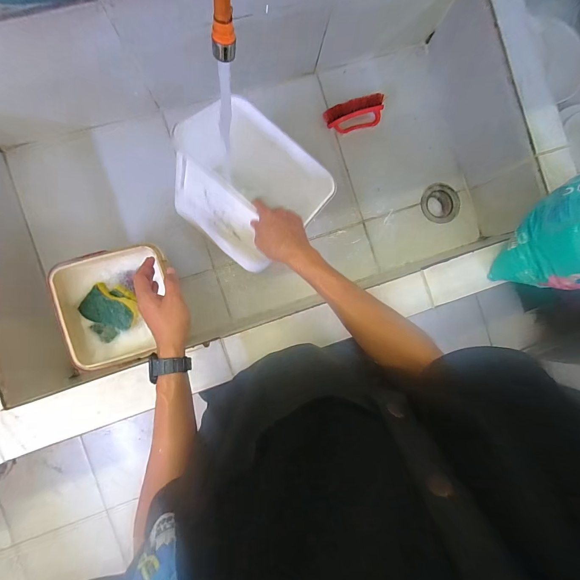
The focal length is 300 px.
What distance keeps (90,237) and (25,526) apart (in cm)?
142.5

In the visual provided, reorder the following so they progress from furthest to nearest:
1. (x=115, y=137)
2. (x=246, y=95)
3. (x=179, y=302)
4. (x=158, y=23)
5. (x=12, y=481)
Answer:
(x=12, y=481), (x=246, y=95), (x=115, y=137), (x=158, y=23), (x=179, y=302)

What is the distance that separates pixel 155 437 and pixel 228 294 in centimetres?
40.0

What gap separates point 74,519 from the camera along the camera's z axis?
1321mm

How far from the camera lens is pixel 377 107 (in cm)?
75.4

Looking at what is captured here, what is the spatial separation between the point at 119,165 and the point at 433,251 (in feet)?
2.694

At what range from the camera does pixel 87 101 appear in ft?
2.050

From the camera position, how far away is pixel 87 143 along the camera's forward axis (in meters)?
0.739

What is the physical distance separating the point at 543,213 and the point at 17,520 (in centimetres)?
213.5

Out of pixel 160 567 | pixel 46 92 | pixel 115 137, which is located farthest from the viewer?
pixel 115 137

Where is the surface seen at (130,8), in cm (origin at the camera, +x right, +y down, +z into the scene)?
(-25.3, -44.7, 48.3)

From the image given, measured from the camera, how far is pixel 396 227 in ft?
2.605

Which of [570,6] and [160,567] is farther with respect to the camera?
[570,6]

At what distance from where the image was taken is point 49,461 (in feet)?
4.281

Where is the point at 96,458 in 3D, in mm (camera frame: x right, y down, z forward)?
(-844, 735, 1325)

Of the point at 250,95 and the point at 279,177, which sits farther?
the point at 250,95

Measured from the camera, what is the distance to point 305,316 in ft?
1.833

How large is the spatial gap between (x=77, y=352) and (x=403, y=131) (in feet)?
3.171

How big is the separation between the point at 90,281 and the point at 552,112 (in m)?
1.002

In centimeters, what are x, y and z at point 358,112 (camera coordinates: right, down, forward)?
(17.2, -44.3, 75.8)

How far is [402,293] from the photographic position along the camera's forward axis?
0.586 m

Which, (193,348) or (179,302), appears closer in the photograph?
(179,302)

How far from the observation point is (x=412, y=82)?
0.795 meters
